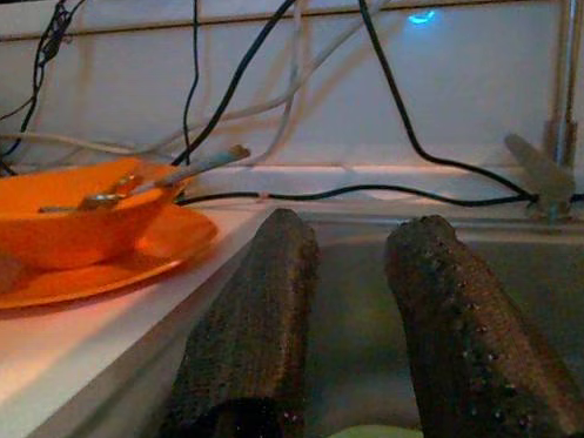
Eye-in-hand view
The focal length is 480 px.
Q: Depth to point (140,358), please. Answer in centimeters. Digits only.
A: 26.0
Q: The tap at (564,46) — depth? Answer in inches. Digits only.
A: 14.7
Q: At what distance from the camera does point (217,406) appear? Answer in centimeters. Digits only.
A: 5.9
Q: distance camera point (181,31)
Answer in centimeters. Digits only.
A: 51.0
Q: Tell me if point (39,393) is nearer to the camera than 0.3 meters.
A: Yep.
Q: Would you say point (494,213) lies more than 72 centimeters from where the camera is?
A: Nope.
